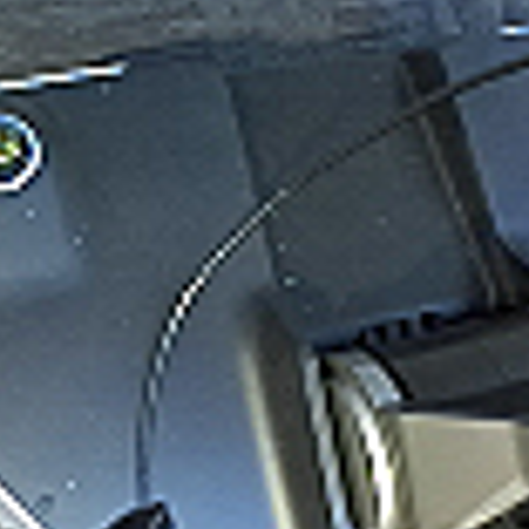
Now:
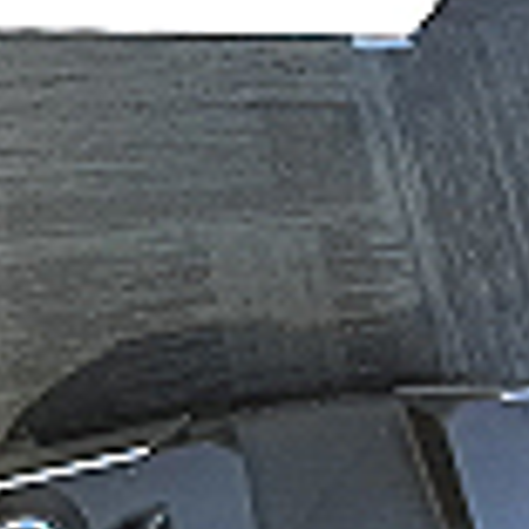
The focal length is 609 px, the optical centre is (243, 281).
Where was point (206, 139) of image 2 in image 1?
out of view
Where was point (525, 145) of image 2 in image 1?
out of view
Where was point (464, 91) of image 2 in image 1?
out of view
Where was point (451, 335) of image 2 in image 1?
hidden
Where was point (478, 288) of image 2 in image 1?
[487, 2]
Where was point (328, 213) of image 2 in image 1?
out of view
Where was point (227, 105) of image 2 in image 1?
out of view
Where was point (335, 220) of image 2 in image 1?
out of view
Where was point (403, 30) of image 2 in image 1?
out of view
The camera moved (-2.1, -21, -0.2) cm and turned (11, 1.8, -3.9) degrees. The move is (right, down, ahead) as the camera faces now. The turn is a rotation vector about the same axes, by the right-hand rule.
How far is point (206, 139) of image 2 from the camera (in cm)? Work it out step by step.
Same point in image 1: out of view, so can't triangulate
Depth ~ 85.1 cm
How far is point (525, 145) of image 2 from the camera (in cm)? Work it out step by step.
Same point in image 1: out of view, so can't triangulate
Depth ~ 102.8 cm
